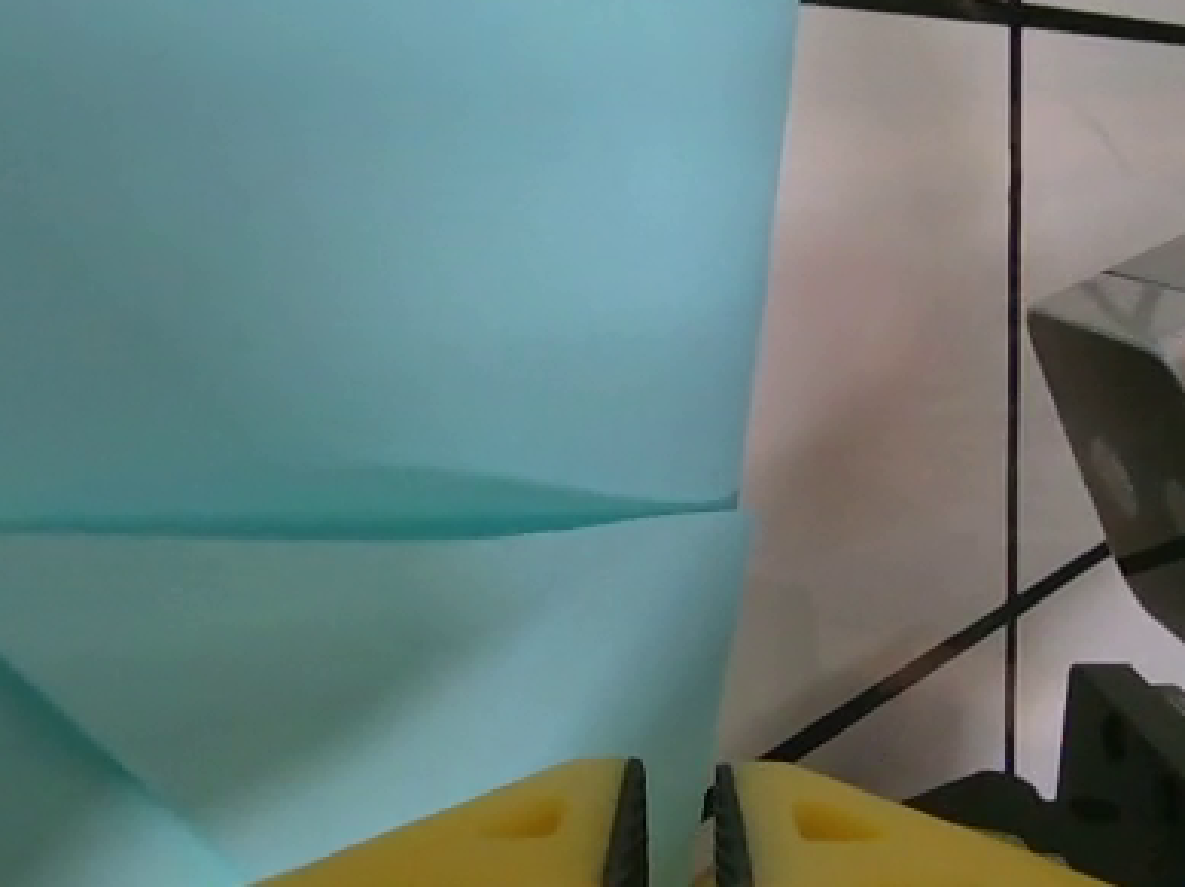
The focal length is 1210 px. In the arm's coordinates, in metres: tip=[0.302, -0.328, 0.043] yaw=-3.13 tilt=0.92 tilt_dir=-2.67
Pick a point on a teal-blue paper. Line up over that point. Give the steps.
Teal-blue paper: at (315, 35)
Where the gripper would land: (409, 707)
Gap right in the image ≈ -0.008 m
Gap up in the image ≈ 0.062 m
Image right, in the arm's axes = (cos(yaw), sin(yaw)) = (cos(-3.13), sin(-3.13)) = (-1.000, -0.012)
Image up, in the arm's axes = (-sin(yaw), cos(yaw)) = (0.012, -1.000)
Move = gap right * image right + gap up * image up = -0.008 * (-1.000, -0.012) + 0.062 * (0.012, -1.000) = (0.009, -0.062) m
Goal = tip + move = (0.302, -0.328) + (0.009, -0.062) = (0.311, -0.390) m
Distance to move = sqrt(0.009^2 + (-0.062)^2) = 0.063 m
Already lined up (within 0.02 m)? 0.063 >= 0.02, so no
